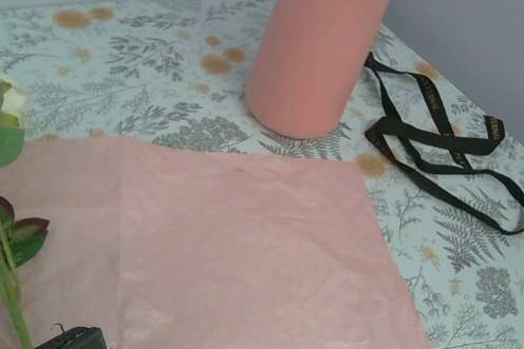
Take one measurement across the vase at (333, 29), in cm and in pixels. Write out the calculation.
Actual span ~ 10.7 cm
Edge pixels: (273, 7), (371, 44)
Span in pixels = sqrt((371 - 273)**2 + (44 - 7)**2) = 105 px
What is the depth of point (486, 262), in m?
0.526
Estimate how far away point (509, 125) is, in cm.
80.1
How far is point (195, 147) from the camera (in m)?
0.492
